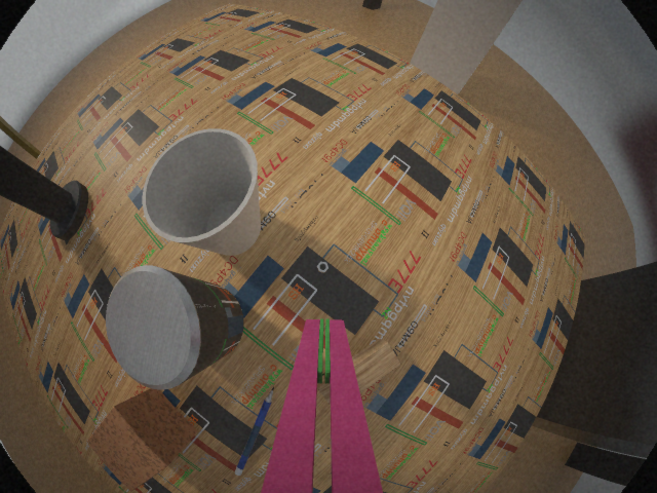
> The cup at (205, 192) and the spot at pixel (583, 238): which is further from the camera?
The spot at pixel (583, 238)
> How far away does the pen at (255, 432) sit from the point where this was shot?
0.175 m
> Is it the spot at pixel (442, 12) or the block at (369, 367) that's closer to the camera?
The block at (369, 367)
> Identify whichever of the can at (169, 326) and the spot at pixel (194, 156) lies farther from the camera.
The spot at pixel (194, 156)
> The block at (369, 367) is how far from the can at (169, 326)?
0.160 m
> Which has more distance from the camera: the box at (150, 428) or the spot at pixel (548, 338)?
The spot at pixel (548, 338)
